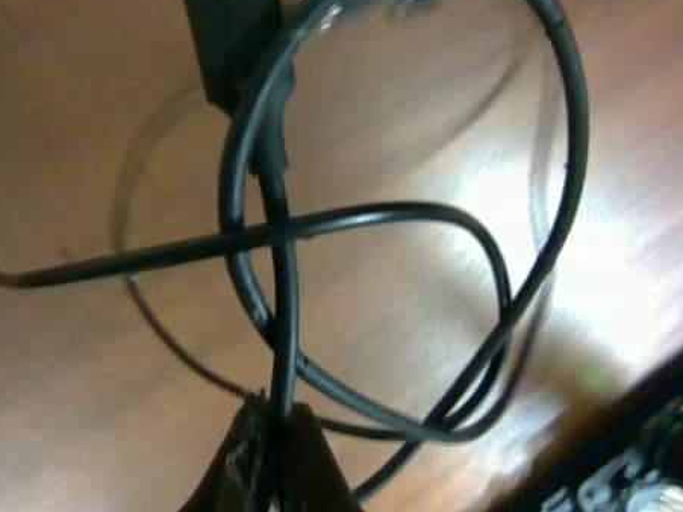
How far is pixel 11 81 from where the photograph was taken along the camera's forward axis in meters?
0.23

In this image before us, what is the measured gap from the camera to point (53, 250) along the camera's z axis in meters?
0.25

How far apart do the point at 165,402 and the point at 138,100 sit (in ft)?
0.59

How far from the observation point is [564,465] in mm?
442

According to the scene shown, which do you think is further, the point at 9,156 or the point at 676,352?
the point at 676,352

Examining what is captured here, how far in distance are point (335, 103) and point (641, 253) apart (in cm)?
28.4

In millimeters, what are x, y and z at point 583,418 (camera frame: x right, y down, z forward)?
(203, 138, 439)

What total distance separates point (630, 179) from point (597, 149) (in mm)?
43

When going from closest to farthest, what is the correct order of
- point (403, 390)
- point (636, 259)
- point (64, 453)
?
point (64, 453) → point (403, 390) → point (636, 259)

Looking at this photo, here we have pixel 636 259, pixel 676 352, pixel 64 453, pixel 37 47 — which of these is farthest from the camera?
pixel 676 352

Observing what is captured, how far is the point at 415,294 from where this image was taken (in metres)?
0.35

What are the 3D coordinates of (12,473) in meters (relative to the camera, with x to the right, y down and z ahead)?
(-0.197, 0.131, 0.273)

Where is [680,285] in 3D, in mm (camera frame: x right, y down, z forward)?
(281, 25, 443)

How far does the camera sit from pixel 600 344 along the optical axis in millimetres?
425

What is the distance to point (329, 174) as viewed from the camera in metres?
0.30

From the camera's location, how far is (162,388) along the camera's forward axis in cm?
29.6

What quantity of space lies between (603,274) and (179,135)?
33.6cm

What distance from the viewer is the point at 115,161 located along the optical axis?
0.26m

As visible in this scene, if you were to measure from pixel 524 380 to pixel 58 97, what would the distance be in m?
0.38

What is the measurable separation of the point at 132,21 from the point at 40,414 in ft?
0.75

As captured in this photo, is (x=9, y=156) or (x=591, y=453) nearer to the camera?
(x=9, y=156)

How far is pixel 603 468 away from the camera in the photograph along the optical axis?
0.42 m

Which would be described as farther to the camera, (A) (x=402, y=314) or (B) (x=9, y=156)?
(A) (x=402, y=314)
